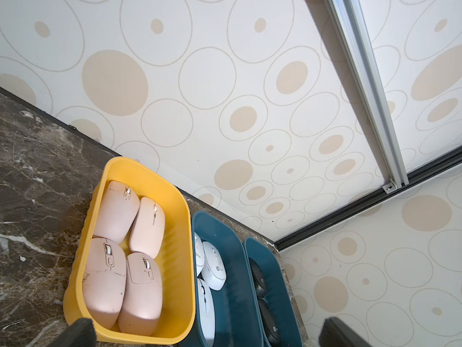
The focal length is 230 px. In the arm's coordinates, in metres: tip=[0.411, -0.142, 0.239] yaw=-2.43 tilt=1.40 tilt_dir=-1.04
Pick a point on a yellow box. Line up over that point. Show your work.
Yellow box: pixel (183, 244)
Spot straight below the gripper: below the image
Error right in the image ≈ 0.123 m
Error up in the image ≈ 0.210 m
Image right, in the arm's axes = (cos(yaw), sin(yaw)) = (cos(-2.43), sin(-2.43)) = (-0.757, -0.653)
Image up, in the arm's axes = (-sin(yaw), cos(yaw)) = (0.653, -0.757)
Move = error right × image right + error up × image up = 0.123 × (-0.757, -0.653) + 0.210 × (0.653, -0.757) = (0.044, -0.239) m
Target = tip + move = (0.411, -0.142) + (0.044, -0.239) = (0.455, -0.381) m
Length of the move = √(0.044² + (-0.239)²) = 0.243 m
Lined up already (within 0.02 m)? 0.243 ≥ 0.02, so no
